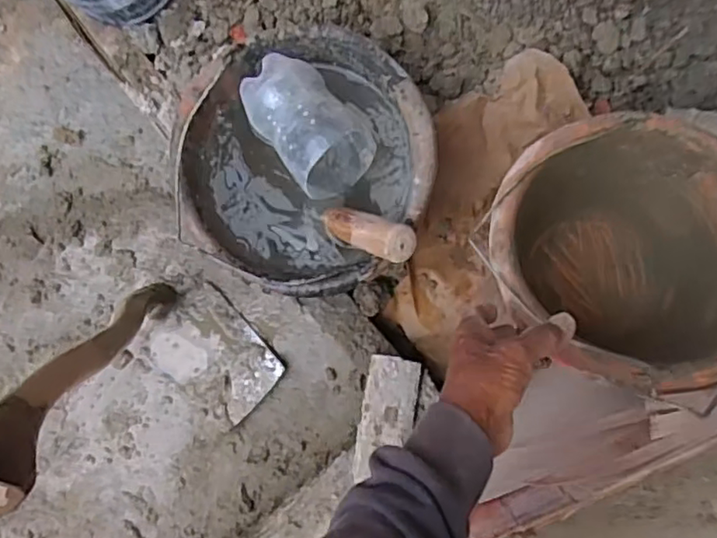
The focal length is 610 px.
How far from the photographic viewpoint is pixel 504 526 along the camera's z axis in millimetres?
527

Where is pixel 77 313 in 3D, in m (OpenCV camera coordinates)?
(-0.506, 0.080, 1.077)

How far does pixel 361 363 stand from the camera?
2.395 ft

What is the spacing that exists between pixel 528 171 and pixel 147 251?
0.740m

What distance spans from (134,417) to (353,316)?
53.8 centimetres

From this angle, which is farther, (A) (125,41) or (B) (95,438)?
(B) (95,438)

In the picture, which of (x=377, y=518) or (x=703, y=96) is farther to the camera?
(x=703, y=96)

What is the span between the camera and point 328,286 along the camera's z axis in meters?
0.584

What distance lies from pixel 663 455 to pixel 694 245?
233 millimetres

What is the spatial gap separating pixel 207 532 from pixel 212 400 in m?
0.213

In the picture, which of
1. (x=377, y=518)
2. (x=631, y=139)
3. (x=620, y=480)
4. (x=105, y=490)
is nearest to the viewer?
(x=377, y=518)

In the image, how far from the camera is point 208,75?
1.944 ft

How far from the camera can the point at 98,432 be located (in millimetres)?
1058

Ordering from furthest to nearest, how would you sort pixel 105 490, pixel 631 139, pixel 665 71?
1. pixel 105 490
2. pixel 665 71
3. pixel 631 139

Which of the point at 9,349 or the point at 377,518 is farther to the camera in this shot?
the point at 9,349

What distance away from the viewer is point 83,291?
1081mm

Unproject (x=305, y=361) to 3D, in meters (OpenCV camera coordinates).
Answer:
(-0.089, 0.155, 1.024)

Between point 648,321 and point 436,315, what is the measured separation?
9.14 inches

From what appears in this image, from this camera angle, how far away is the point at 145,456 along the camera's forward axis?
3.421 feet

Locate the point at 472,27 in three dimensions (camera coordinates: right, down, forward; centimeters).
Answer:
(12.5, -26.6, 68.7)

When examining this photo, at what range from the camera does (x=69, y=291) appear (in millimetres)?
1083

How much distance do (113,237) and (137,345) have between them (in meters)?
0.203

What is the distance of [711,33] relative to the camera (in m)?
0.697
